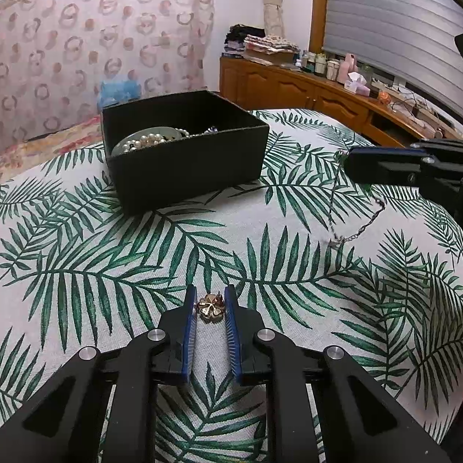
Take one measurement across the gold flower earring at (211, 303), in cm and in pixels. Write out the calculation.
Real span ≈ 1.7 cm
Edge pixels: (211, 293), (211, 322)
Apparent span = 322 − 293 = 29 px
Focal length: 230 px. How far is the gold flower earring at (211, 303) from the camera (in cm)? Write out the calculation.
Depth = focal length × real span / apparent span = 230 × 1.7 / 29 = 13.5 cm
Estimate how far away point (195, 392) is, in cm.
9.6
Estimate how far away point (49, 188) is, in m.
0.20
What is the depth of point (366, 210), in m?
0.19
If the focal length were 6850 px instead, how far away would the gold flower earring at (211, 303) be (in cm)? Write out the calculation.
Depth = focal length × real span / apparent span = 6850 × 1.7 / 29 = 401.6 cm
